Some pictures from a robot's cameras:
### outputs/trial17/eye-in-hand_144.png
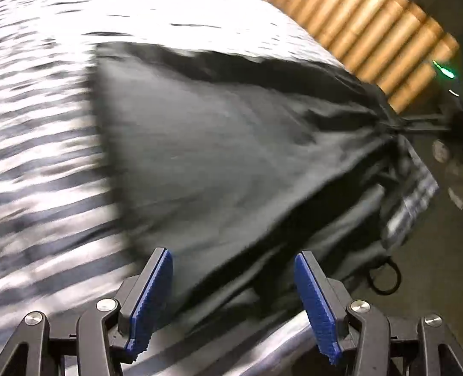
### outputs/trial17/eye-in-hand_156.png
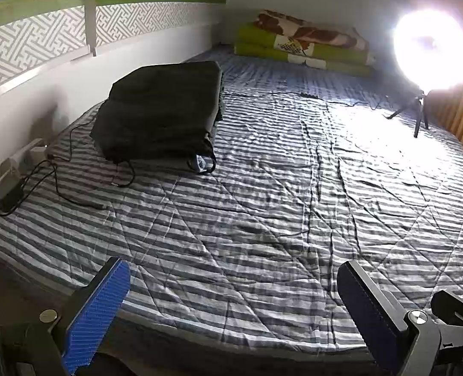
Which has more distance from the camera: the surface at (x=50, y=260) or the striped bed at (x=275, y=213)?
The striped bed at (x=275, y=213)
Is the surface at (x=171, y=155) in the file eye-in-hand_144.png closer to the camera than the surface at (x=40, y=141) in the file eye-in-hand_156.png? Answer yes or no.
Yes
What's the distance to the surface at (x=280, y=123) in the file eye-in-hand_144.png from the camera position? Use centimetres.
29.3 centimeters
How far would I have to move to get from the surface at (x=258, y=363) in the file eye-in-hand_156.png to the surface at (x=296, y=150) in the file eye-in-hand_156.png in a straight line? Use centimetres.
56.5 centimeters
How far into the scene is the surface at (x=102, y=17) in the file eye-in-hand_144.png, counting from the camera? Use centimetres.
28.2 centimeters
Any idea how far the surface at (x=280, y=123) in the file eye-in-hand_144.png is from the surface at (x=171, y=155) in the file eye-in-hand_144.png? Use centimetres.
14.4 centimeters
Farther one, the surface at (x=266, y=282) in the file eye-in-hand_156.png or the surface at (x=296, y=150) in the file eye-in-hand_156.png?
The surface at (x=296, y=150) in the file eye-in-hand_156.png
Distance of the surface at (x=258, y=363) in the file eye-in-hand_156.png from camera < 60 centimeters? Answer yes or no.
Yes
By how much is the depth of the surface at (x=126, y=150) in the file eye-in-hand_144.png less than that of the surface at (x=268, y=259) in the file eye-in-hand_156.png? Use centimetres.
23.4 centimeters
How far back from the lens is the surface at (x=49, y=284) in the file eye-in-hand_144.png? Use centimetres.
11.9 centimeters
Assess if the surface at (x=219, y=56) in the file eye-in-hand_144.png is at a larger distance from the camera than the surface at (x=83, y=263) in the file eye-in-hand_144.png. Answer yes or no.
Yes
